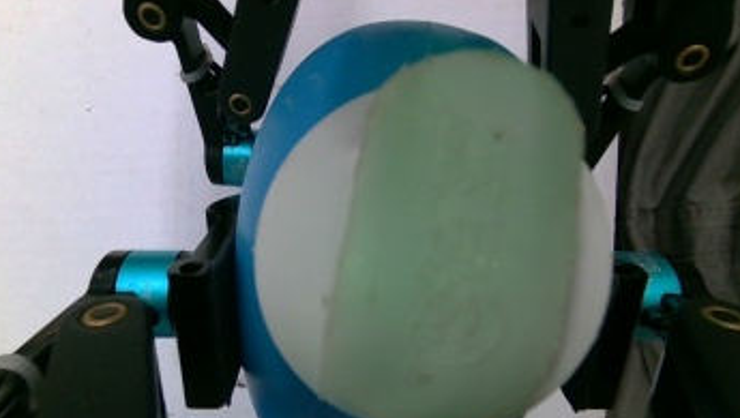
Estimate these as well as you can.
> How far is the surface at (31, 241) to the surface at (352, 24)?
28 cm
> Measure the straight-line distance from the cap seen at (447, 249) to the surface at (608, 344).
5 cm
> Estimate the true distance between the surface at (734, 204) and the surface at (560, 296).
37 cm
> Say which is more distant from the camera: the surface at (168, 185) or the cap seen at (447, 249).
the surface at (168, 185)
> For the surface at (608, 344) and the surface at (352, 24), whose distance to the camera is larger?
the surface at (352, 24)
